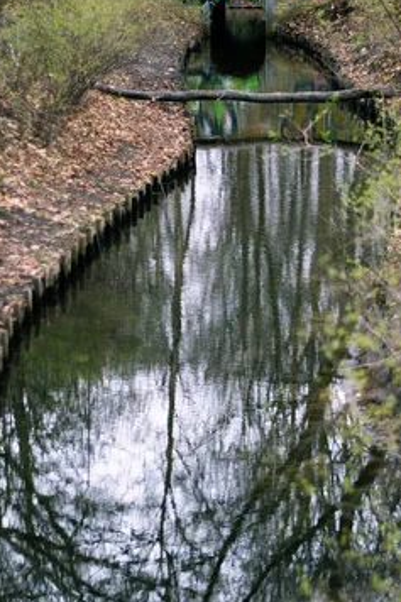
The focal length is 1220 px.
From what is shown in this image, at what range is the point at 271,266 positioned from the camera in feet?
53.1

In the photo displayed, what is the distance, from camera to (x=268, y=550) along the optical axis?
9.53 meters

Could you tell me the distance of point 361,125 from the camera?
24902 mm

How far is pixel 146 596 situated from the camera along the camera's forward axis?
910cm

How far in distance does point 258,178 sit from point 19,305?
8712mm

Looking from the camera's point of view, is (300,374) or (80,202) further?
(80,202)

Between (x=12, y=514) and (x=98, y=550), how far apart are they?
93 cm

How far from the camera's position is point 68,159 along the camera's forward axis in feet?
63.5

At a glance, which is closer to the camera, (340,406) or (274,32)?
(340,406)

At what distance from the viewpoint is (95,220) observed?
16.8 metres

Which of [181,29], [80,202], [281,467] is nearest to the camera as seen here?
[281,467]

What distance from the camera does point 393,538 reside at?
9.29 metres

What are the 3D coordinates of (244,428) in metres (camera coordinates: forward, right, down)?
(11.63, 0.42, 1.21)

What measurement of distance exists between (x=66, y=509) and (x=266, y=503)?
1674mm

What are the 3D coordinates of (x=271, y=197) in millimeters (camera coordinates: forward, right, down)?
(19872, 1160, -1699)

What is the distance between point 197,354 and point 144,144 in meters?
9.26

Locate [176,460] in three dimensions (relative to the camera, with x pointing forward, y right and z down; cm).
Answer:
(1106, -21, 144)

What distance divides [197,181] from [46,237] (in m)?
6.04

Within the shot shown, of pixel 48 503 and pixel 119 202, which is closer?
pixel 48 503

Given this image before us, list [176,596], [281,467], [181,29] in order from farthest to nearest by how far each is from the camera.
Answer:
[181,29] → [281,467] → [176,596]

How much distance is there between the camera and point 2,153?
1837cm

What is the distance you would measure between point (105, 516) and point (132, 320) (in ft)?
14.8

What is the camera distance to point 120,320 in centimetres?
1440
